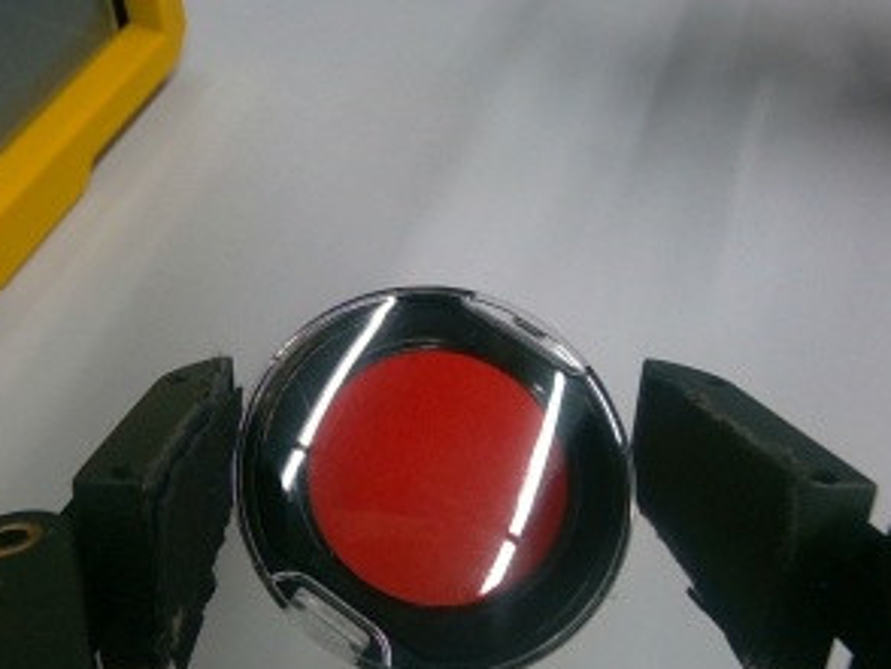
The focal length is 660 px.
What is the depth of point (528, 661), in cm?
7.6
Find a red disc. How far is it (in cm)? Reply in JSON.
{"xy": [437, 513], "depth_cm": 8.2}
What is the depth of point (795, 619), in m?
0.07
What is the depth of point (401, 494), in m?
0.08
